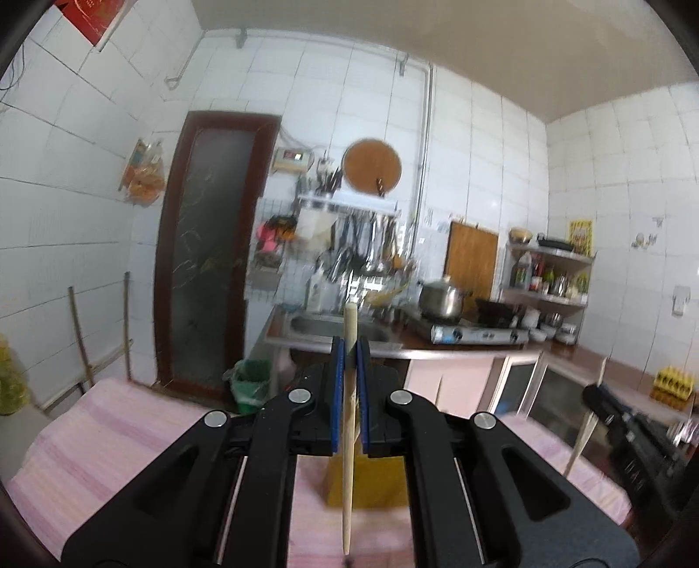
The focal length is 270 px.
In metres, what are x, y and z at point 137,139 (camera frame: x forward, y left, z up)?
(1.105, 1.300, 0.856)

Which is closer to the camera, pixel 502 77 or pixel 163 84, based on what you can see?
pixel 163 84

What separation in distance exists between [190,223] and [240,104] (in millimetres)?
819

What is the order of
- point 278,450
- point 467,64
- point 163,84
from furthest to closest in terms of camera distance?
1. point 467,64
2. point 163,84
3. point 278,450

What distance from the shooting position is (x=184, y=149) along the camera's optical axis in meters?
1.326

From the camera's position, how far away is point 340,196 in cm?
148.1

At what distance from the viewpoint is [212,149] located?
1374 mm

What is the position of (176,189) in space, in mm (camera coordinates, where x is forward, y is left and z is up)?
(1353, 1067, 549)

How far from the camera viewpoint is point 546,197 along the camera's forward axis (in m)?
1.874

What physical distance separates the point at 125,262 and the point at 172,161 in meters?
0.716

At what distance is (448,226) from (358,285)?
2.388 feet

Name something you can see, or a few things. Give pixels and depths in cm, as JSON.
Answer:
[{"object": "pink striped tablecloth", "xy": [144, 428], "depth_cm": 31.5}, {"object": "yellow perforated utensil holder", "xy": [369, 483], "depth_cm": 27.8}, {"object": "wooden chopstick", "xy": [348, 441], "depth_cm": 10.9}]

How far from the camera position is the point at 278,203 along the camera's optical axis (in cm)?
147.1

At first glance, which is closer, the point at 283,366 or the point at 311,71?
the point at 283,366

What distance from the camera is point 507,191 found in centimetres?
177.2

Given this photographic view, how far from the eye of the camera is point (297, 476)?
1.115ft

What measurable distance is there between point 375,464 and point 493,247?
1859mm

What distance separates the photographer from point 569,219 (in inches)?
65.23
